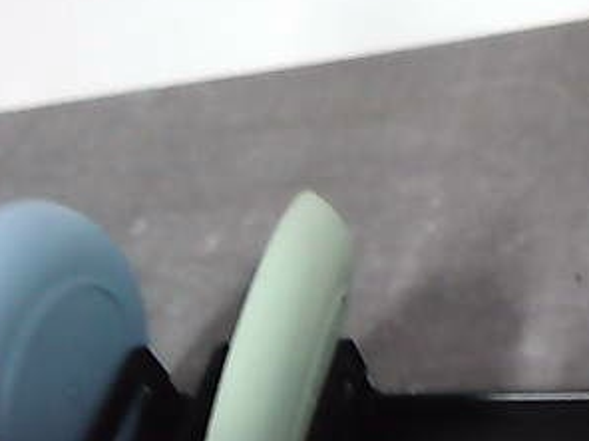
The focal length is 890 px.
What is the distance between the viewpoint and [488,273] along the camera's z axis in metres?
0.58

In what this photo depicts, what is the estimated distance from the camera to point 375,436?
0.51 metres

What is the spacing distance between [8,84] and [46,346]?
598 millimetres

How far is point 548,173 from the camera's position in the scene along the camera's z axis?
623mm

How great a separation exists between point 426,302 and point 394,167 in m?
0.15

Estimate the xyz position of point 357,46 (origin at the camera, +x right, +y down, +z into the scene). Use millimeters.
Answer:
(58, -158, 841)

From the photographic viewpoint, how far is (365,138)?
2.436 ft

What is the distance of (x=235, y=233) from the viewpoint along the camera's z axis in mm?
720

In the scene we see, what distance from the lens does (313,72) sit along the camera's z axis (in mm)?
851

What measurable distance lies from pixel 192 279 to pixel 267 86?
24.1 cm

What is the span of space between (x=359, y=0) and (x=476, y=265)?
315 mm

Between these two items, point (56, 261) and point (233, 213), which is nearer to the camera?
point (56, 261)

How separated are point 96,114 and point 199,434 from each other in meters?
0.54

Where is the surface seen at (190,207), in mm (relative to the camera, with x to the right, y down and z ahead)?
(-85, -10, 770)

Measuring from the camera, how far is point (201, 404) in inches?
19.34

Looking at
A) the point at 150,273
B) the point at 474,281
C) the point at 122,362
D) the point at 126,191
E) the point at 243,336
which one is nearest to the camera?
the point at 243,336

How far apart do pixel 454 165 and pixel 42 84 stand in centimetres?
49.7

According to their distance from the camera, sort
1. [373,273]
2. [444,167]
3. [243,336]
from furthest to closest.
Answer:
[444,167] > [373,273] > [243,336]

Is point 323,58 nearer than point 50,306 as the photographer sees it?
No

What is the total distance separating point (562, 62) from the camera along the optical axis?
709mm

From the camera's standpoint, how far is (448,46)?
79.2 cm

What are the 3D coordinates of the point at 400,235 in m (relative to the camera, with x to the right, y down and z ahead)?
(0.075, 0.010, 0.640)
